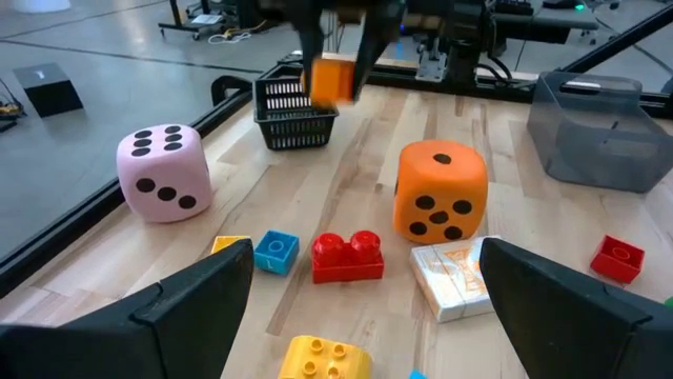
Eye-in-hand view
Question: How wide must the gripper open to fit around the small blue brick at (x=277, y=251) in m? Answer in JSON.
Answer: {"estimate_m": 0.035}

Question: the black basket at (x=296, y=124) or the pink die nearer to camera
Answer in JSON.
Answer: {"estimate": "pink die"}

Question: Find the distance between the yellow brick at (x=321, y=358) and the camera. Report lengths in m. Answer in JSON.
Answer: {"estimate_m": 0.231}

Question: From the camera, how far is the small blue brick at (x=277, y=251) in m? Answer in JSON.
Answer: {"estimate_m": 0.307}

